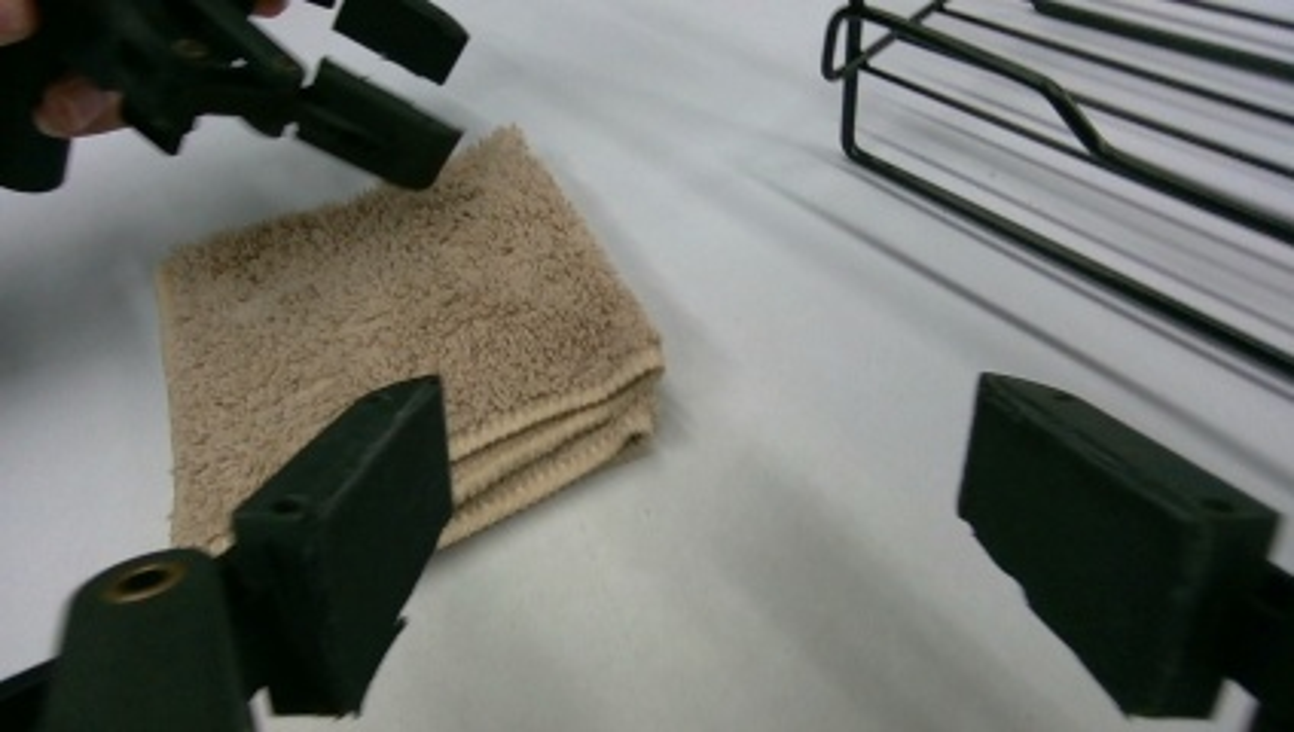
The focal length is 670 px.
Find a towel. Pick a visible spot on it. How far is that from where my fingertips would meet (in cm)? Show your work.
Where the fingertips would meet: at (698, 404), depth ≈ 11.2 cm
Towel: at (450, 282), depth ≈ 19.2 cm
Forward = object depth - fingertip depth = 19.2 - 11.2 = 8.0 cm
Right of the fingertips ≈ -6.5 cm
Down from the fingertips ≈ -3.1 cm
Total distance = sqrt(forward^2 + right^2 + down^2) = sqrt(8.0^2 + (-6.5)^2 + (-3.1)^2) = 10.8 cm
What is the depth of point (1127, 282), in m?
0.170
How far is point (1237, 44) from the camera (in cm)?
21.6
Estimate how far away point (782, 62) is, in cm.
25.4
